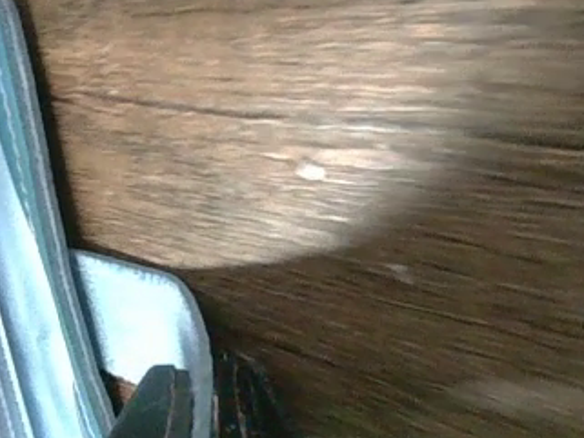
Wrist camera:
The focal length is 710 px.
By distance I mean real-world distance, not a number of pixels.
Prompt: Distance from the spot at (75, 378) to the spot at (264, 309)? Answer in a sentence.
Response: As the crow flies, the spot at (264, 309) to the spot at (75, 378) is 3.5 cm.

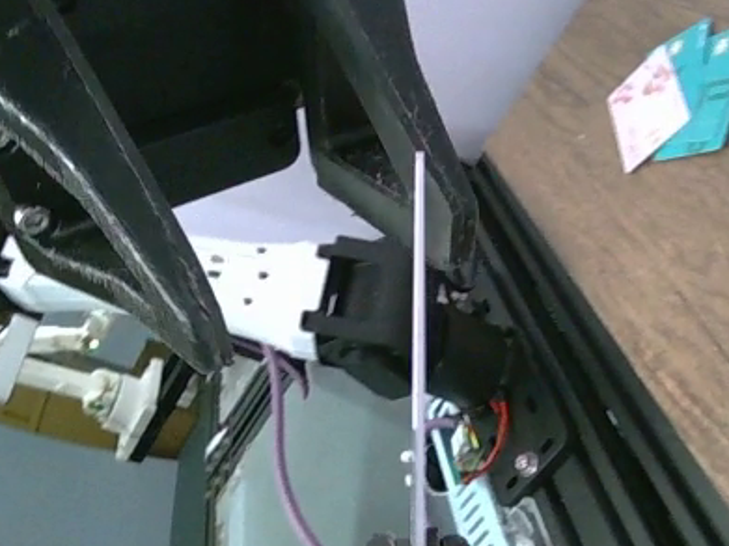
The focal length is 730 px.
Prompt: Distance from the spot at (403, 427) to the spot at (597, 509)? Answer in a sentence.
Response: As the crow flies, the spot at (597, 509) to the spot at (403, 427) is 24.0 cm.

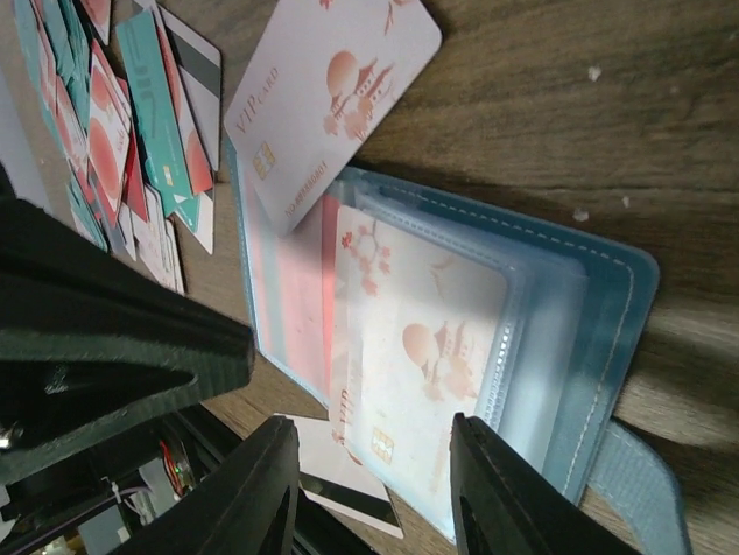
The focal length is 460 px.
Prompt: Distance from the spot at (454, 137) to the spot at (638, 535)? Answer in a sentence.
Response: As the crow flies, the spot at (638, 535) to the spot at (454, 137) is 10.2 cm.

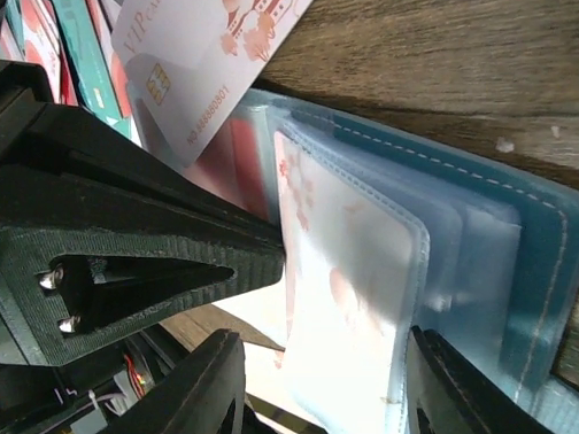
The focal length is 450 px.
Prompt: Distance from the spot at (98, 214) to the spot at (383, 209)? Answer in a sentence.
Response: As the crow flies, the spot at (383, 209) to the spot at (98, 214) is 7.2 cm.

